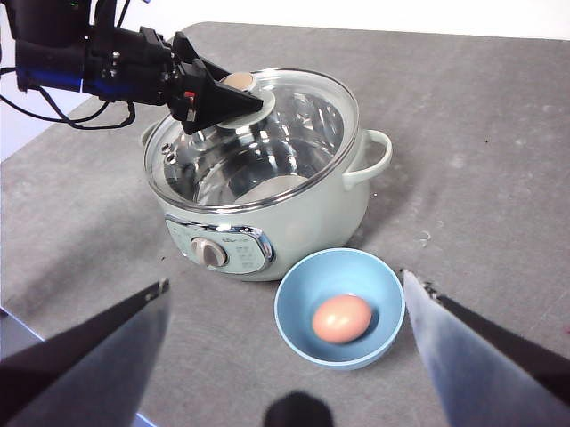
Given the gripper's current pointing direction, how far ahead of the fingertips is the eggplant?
can't see any eggplant
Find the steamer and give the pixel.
(294, 214)
